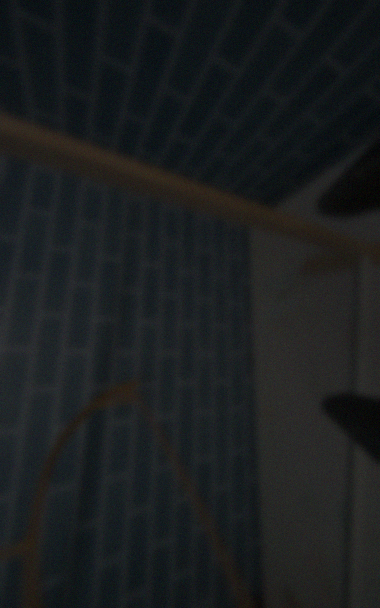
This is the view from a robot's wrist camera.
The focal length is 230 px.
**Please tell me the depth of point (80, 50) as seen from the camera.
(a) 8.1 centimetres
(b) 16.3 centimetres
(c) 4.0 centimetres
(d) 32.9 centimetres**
d

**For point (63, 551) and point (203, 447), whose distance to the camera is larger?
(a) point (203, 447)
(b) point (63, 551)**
a

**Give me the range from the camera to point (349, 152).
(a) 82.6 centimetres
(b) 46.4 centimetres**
b

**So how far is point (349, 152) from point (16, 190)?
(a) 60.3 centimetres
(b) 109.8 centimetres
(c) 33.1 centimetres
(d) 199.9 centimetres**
a

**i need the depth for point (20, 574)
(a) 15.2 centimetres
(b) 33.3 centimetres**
b

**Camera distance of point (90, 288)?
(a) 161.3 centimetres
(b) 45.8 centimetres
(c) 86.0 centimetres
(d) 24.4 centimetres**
b

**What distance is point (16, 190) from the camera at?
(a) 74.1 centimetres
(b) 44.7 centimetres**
b

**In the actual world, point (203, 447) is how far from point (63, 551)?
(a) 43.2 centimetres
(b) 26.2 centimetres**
b

